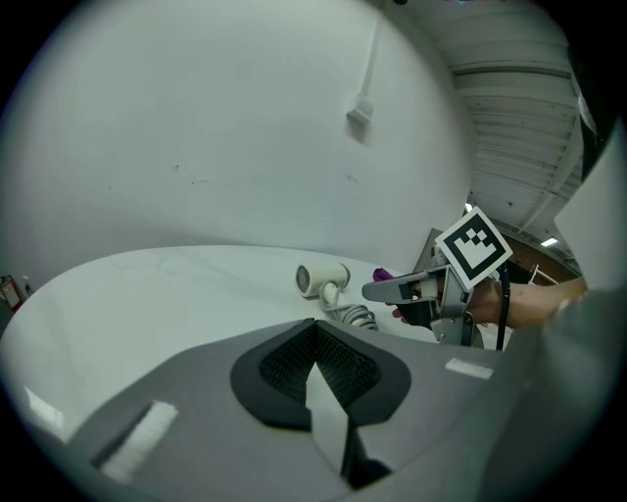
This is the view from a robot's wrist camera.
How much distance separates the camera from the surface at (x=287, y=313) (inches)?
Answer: 10.4 inches
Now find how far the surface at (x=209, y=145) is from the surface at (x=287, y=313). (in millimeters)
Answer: 485 millimeters
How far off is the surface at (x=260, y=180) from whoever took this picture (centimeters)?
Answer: 42.2 centimeters
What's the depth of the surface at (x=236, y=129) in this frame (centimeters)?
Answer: 33.1 centimeters
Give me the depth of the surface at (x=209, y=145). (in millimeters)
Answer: 318 millimeters
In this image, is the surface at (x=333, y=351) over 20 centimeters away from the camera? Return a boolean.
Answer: False
